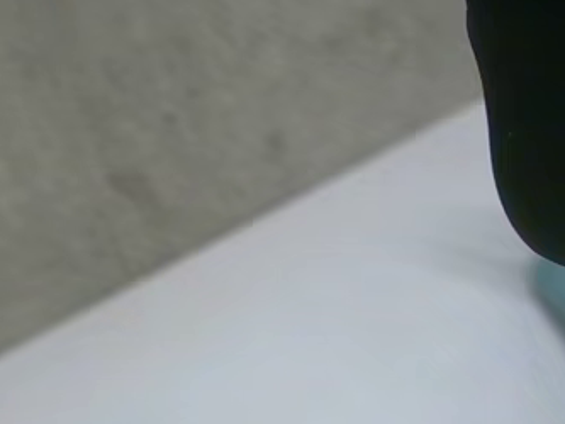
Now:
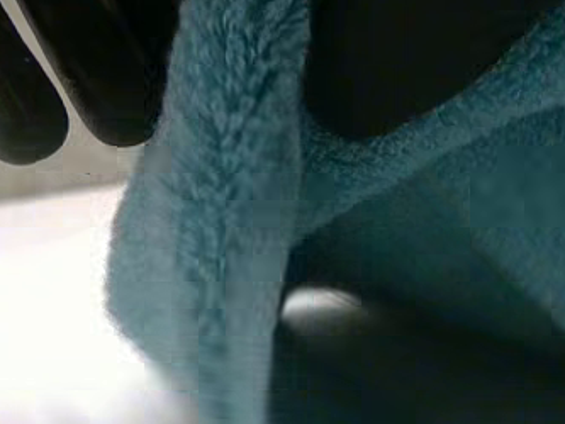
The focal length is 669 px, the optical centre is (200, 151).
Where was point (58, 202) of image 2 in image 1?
[198, 261]
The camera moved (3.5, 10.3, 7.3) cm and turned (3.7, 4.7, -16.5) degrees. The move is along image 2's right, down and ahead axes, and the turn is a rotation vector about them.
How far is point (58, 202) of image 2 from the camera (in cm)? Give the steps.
Same point in image 1: (198, 261)
Lens distortion: small
Without the rotation = (198, 261) rotated by (-3.7, -4.7, 16.5) degrees = (105, 293)
Shift in y = 293 - 202 = 91 px
Pixels from centre = 293 - 151 = 142 px
Depth = (focal length * move down - pixels from centre * move ahead) / shift = (669 * 10.3 - 142 * 7.3) / 91 = (6890.7 - 1036.6) / 91 = 5854.1 / 91 = 64.3 cm
